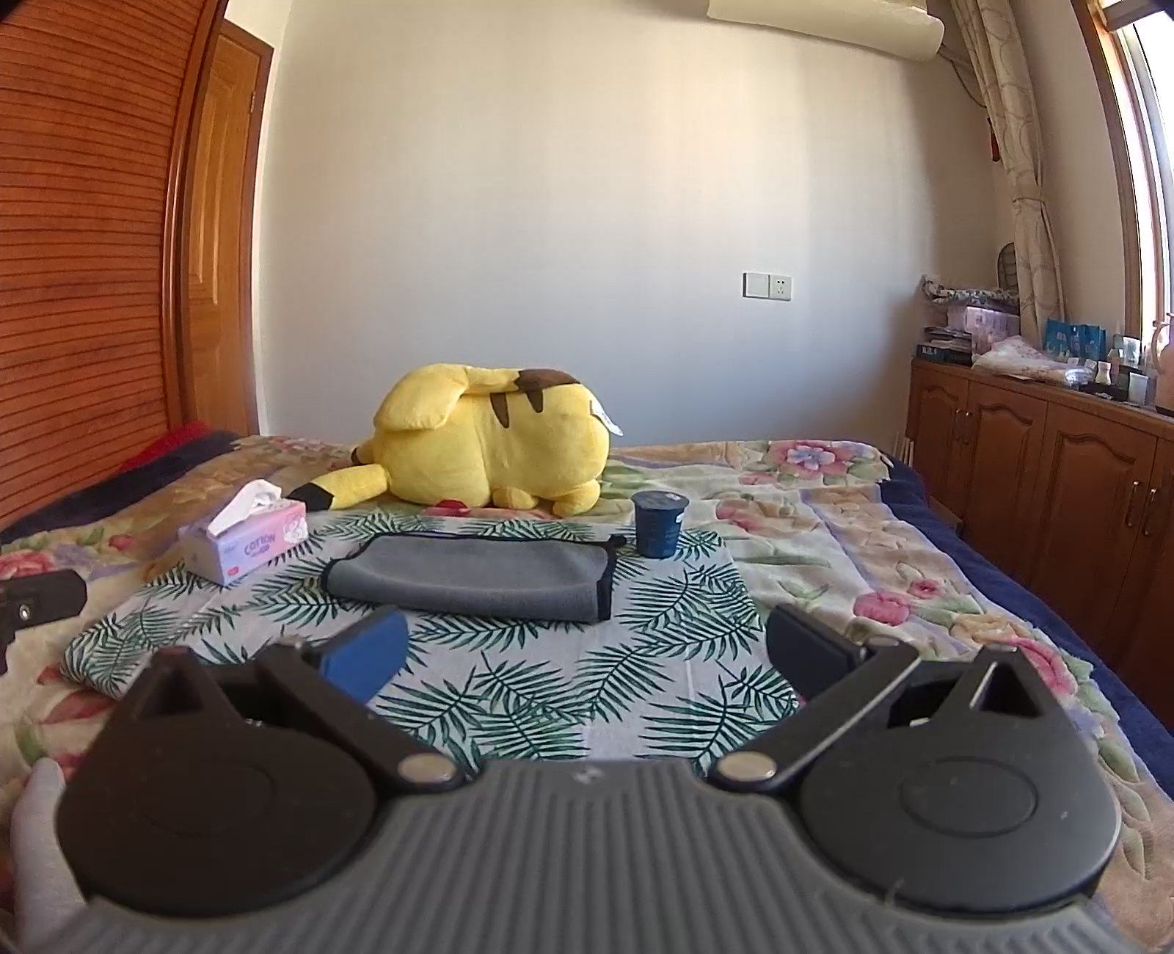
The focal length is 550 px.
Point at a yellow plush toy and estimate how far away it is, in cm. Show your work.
Location: (470, 435)
Endpoints: (453, 500), (457, 365)
Size in pixels = √((457 - 453)² + (500 - 365)²) = 135 px
True size ≈ 21.1 cm
Distance from the camera = focal length · true size / size in pixels = 550 · 21.1 / 135 = 86.0 cm
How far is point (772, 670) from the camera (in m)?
0.409
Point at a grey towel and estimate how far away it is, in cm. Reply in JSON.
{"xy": [560, 581], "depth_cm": 53.6}
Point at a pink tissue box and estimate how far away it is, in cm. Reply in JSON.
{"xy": [221, 558], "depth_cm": 48.0}
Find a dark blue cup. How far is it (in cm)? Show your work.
Location: (658, 508)
Endpoints: (635, 524), (681, 524)
Size in pixels = 681 - 635 = 46 px
True size ≈ 5.2 cm
Distance from the camera = focal length · true size / size in pixels = 550 · 5.2 / 46 = 62.2 cm
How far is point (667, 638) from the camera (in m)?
0.461
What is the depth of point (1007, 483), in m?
1.135
